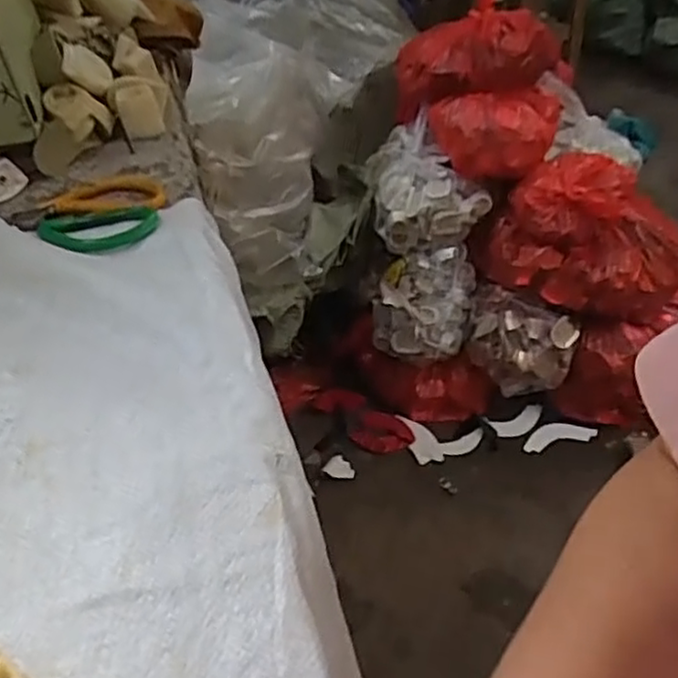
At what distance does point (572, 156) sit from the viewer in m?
1.209

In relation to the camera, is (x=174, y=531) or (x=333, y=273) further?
(x=333, y=273)

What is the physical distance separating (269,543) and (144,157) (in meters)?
0.433

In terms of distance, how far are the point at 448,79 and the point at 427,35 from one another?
0.460 feet

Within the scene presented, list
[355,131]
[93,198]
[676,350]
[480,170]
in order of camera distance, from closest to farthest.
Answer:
[676,350] < [93,198] < [480,170] < [355,131]

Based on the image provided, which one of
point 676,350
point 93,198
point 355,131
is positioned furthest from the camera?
point 355,131

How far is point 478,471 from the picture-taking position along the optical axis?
4.062 ft

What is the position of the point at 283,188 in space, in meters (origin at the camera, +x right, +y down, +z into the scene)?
(-0.094, -0.255, 1.176)

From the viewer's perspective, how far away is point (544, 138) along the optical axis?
1203 mm

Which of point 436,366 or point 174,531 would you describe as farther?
point 436,366

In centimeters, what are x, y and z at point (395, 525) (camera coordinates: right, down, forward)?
(9.3, 31.0, 115.4)

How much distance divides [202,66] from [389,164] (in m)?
0.370

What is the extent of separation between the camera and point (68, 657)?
330mm

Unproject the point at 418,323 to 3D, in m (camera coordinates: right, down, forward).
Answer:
(0.140, -0.027, 1.228)

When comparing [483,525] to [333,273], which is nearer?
[483,525]

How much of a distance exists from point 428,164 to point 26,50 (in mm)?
733

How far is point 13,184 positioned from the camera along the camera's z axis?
2.065ft

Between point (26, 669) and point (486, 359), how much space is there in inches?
40.00

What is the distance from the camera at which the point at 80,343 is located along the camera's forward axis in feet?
1.567

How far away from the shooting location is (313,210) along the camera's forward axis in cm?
121.6

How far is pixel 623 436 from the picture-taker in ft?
4.179

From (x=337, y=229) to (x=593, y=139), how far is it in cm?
51.4

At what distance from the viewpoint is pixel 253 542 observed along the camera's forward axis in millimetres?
367
